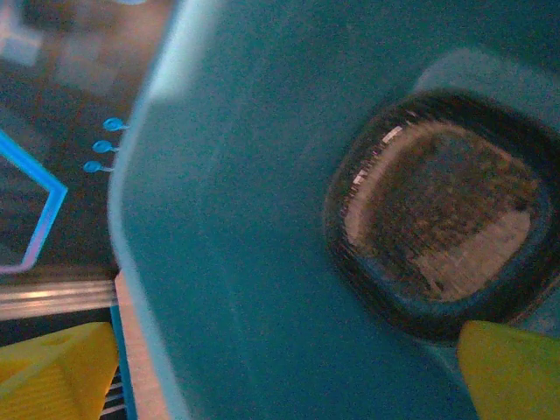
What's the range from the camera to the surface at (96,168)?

42.2 cm

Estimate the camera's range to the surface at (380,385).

18.8 cm

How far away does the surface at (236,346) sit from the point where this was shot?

16.3 cm

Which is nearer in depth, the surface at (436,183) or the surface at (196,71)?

the surface at (196,71)

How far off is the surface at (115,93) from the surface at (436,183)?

31.5 cm

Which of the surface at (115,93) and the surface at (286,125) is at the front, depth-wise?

the surface at (286,125)

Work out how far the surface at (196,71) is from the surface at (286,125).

6.8 cm

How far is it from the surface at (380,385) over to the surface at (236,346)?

8.6 cm

